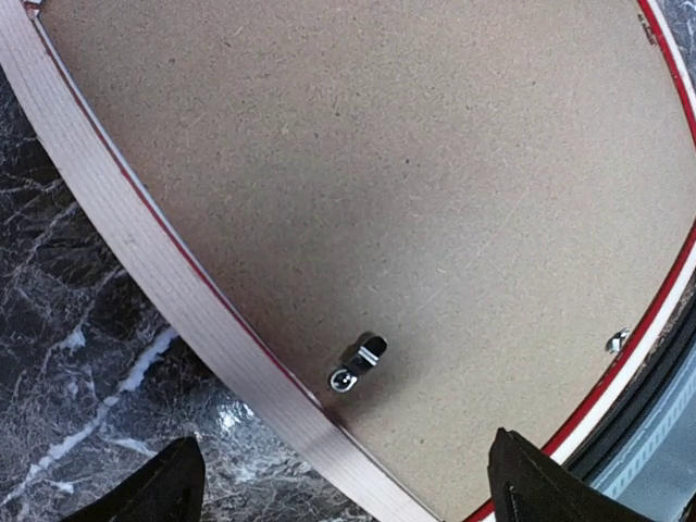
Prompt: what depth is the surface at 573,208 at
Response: The depth is 14.3 cm.

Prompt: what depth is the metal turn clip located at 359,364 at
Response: The depth is 11.9 cm.

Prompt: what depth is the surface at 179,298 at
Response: The depth is 10.0 cm.

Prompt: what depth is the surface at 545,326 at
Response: The depth is 14.6 cm.

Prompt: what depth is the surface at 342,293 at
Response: The depth is 11.8 cm.

